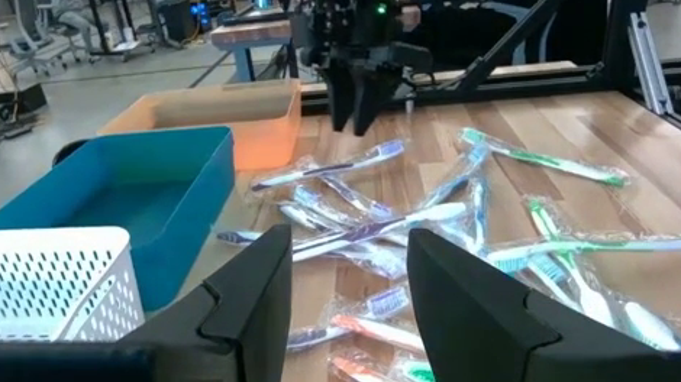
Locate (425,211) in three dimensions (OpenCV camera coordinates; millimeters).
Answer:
(77, 19, 439)

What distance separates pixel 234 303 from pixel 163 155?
0.550 metres

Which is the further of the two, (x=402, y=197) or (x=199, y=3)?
(x=199, y=3)

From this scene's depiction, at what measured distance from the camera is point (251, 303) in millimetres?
69

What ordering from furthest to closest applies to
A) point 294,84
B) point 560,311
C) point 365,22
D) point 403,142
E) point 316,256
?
point 294,84 > point 403,142 > point 365,22 > point 316,256 > point 560,311

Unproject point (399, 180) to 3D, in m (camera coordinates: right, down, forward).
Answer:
(0.066, -0.013, 0.544)

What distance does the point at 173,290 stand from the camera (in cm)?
39.1

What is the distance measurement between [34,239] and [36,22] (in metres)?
5.197

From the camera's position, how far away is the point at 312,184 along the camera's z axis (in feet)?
1.827

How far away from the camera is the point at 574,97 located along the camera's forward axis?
0.724 metres

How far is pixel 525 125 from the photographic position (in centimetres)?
64.8

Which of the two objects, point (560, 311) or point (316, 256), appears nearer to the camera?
point (560, 311)

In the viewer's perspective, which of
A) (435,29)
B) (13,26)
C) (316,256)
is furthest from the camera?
(13,26)

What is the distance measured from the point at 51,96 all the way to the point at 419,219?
4.953 metres

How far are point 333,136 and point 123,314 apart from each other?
42.3 centimetres

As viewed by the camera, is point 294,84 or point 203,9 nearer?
point 294,84

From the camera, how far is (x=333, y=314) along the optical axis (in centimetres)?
36.0

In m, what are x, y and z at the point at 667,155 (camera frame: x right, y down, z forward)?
(0.359, -0.040, 0.536)

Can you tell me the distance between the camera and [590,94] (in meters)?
0.730

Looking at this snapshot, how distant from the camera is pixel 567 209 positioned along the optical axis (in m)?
0.460

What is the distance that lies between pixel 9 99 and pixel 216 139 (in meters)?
3.948

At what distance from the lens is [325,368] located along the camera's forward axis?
1.044 feet

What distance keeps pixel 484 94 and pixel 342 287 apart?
48.0 centimetres
